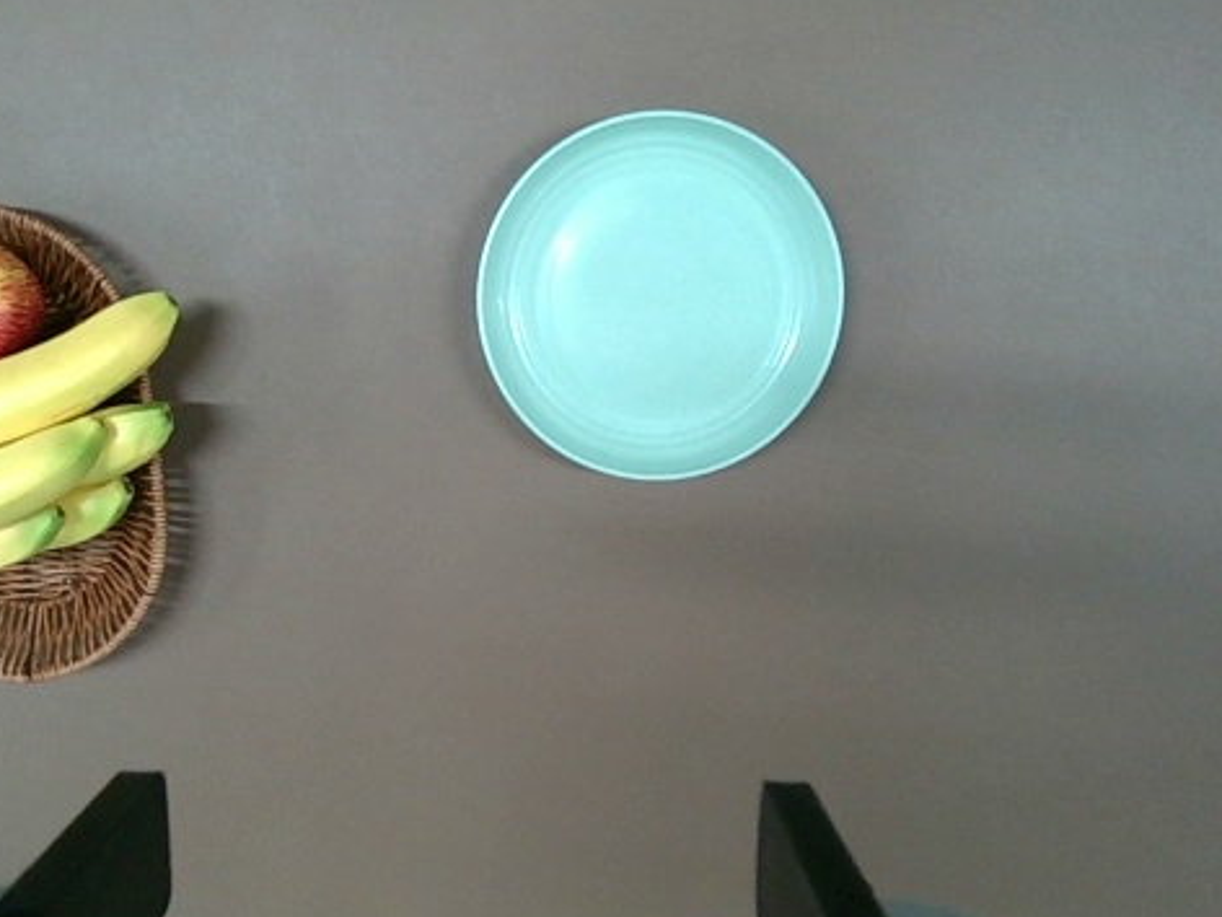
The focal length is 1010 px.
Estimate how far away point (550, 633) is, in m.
0.610
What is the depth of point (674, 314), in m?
0.564
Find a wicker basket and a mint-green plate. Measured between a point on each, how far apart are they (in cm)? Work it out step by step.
Wicker basket: pixel (50, 615), depth ≈ 60.4 cm
Mint-green plate: pixel (661, 265), depth ≈ 55.9 cm
Offset across the image ≈ 41.6 cm
Depth offset = 60.4 - 55.9 = 4.5 cm
Straight-line distance = √(offset across the image² + depth offset²) = √(41.6² + 4.5²) = 41.8 cm
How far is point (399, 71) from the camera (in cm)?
54.7
